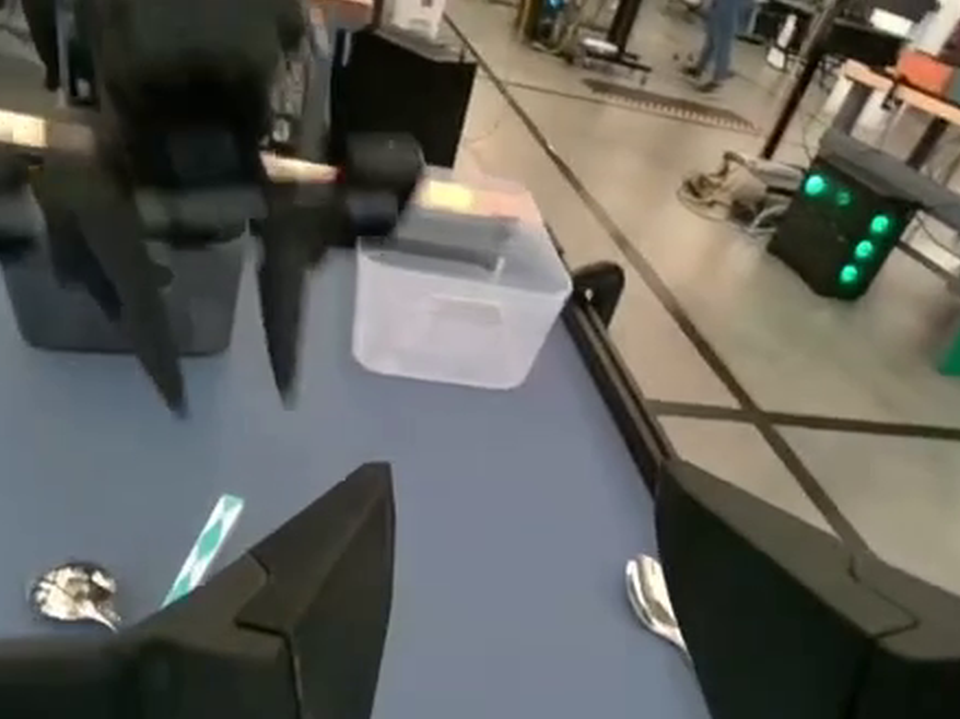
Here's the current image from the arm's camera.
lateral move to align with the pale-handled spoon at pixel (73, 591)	Left by 0.17 metres
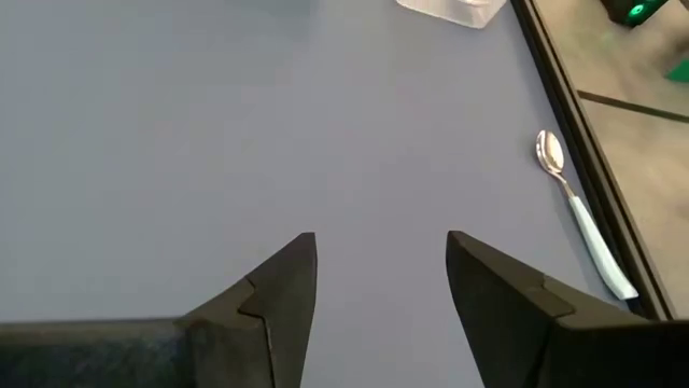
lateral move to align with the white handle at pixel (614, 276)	Right by 0.20 metres
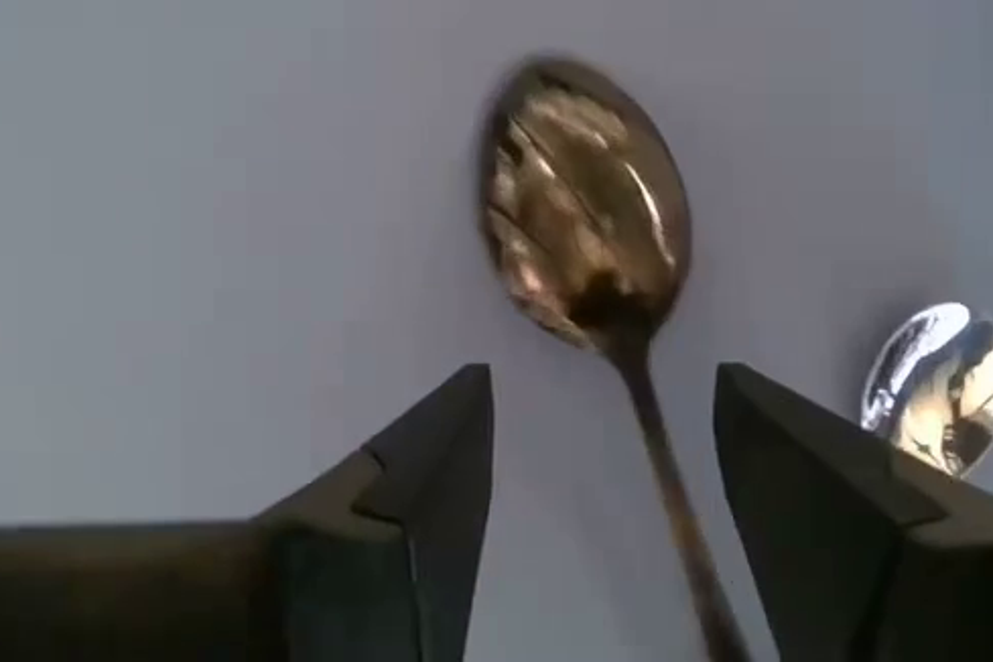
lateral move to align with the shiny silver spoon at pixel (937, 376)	Right by 0.08 metres
